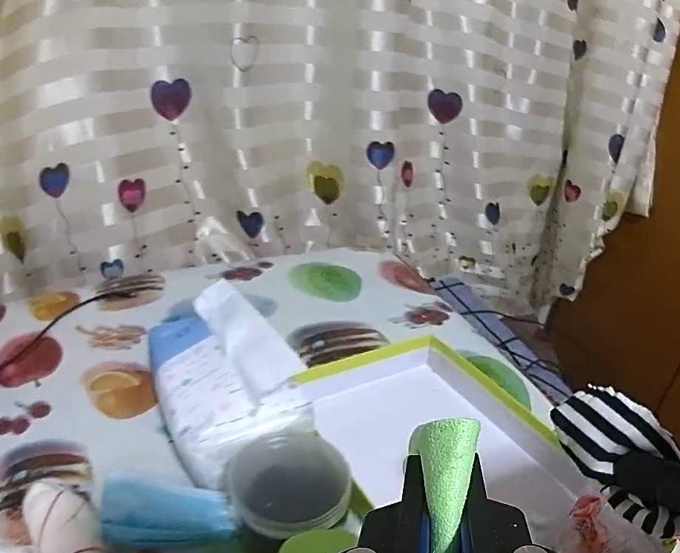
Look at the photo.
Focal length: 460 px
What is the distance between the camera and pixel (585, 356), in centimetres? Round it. Depth: 103 centimetres.
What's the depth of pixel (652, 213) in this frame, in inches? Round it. 33 inches.
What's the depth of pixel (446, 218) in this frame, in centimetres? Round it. I'd estimate 88 centimetres.
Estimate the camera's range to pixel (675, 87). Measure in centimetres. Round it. Pixel (675, 87) sits about 73 centimetres away.
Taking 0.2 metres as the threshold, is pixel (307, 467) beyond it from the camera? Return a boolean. True
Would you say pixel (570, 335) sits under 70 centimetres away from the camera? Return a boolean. False
